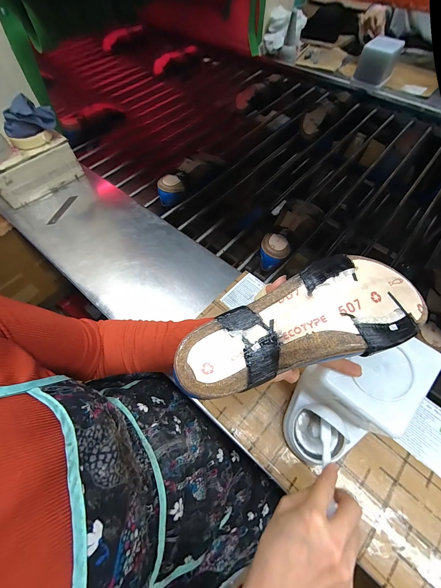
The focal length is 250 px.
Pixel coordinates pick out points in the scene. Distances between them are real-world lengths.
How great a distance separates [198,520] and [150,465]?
4.58 inches

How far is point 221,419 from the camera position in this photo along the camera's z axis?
1.198ft

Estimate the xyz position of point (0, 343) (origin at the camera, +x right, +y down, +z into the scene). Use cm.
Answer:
(-16.8, 3.8, 18.9)

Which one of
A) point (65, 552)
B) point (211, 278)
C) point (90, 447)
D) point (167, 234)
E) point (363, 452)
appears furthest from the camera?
point (167, 234)

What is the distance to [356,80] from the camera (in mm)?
923

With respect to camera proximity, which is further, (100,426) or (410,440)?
(410,440)

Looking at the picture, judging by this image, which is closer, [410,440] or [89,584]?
[89,584]

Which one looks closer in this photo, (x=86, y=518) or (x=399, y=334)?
(x=86, y=518)

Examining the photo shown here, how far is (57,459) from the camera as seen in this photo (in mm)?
171

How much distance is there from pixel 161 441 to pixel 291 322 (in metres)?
0.27

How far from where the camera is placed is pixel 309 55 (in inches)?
41.29

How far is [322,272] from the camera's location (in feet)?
0.70

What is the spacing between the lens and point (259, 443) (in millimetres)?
348

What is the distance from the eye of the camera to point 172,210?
667mm

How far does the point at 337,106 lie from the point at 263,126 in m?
0.25

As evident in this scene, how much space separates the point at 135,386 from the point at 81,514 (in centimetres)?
28.9

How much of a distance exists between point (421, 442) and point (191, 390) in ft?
1.18

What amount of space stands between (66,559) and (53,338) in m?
0.20

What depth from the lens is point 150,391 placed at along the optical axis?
0.45 m

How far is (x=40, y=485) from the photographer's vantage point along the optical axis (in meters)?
0.16

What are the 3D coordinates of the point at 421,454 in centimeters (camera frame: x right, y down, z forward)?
(27.3, 21.8, 33.8)

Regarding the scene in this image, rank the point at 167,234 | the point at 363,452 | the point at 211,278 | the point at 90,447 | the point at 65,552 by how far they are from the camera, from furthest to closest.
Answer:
the point at 167,234 → the point at 211,278 → the point at 363,452 → the point at 90,447 → the point at 65,552

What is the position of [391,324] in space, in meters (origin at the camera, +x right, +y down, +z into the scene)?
(0.138, 0.025, 0.200)
